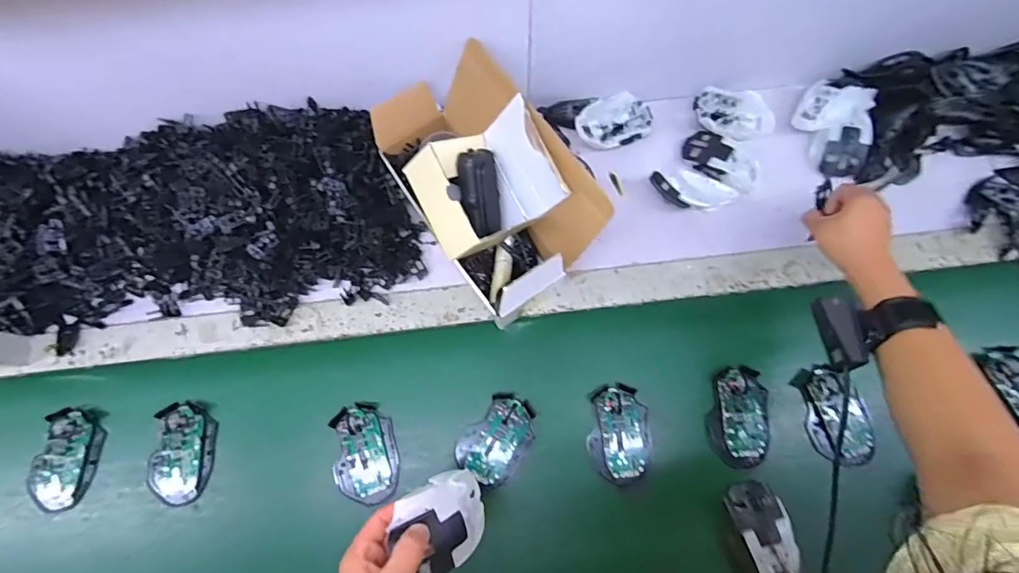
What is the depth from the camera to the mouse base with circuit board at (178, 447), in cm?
57.2
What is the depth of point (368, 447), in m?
0.555
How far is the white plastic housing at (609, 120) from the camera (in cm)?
66.2
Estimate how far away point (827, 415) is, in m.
0.558
